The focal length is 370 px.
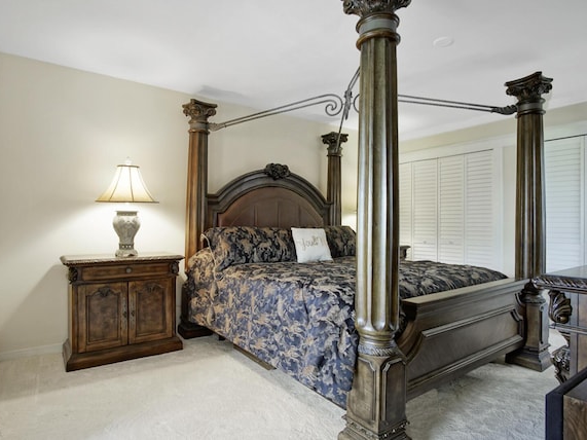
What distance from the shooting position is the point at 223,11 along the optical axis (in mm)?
2387

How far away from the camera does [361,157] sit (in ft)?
6.09

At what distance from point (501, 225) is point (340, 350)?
348 cm

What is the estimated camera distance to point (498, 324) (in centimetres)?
269

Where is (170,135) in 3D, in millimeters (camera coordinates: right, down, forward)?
(-1259, -864, 3764)

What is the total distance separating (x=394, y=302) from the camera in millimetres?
1801

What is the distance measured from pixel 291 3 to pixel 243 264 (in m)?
2.01

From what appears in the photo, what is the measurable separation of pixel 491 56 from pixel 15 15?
3.48m

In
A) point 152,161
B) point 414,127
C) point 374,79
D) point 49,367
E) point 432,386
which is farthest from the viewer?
point 414,127

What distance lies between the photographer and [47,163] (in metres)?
3.14

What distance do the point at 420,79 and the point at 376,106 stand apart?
6.55ft

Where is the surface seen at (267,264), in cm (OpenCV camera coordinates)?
(-23, 39, 323)

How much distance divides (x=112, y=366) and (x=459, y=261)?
164 inches

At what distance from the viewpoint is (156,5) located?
234 centimetres

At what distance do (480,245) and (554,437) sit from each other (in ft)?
13.3

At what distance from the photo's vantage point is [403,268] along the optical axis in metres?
2.96

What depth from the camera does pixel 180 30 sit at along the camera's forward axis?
8.63 ft

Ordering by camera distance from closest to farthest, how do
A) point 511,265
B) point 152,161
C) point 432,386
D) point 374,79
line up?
point 374,79
point 432,386
point 152,161
point 511,265

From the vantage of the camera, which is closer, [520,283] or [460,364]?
[460,364]

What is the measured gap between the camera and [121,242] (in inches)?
125

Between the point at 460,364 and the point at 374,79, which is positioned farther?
the point at 460,364

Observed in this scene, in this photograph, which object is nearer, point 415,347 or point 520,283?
point 415,347

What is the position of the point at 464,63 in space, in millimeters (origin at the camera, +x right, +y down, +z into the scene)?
(1431, -1316, 3118)
